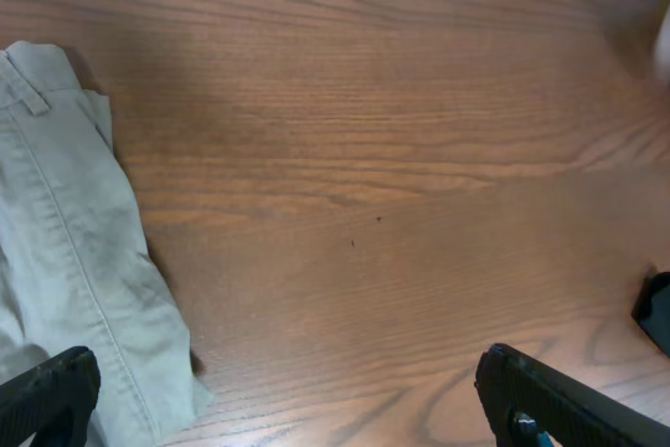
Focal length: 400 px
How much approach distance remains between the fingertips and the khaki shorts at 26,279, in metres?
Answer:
0.129 metres
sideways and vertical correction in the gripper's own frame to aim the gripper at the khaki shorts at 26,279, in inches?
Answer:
Left by 6.2 inches / down by 2.5 inches
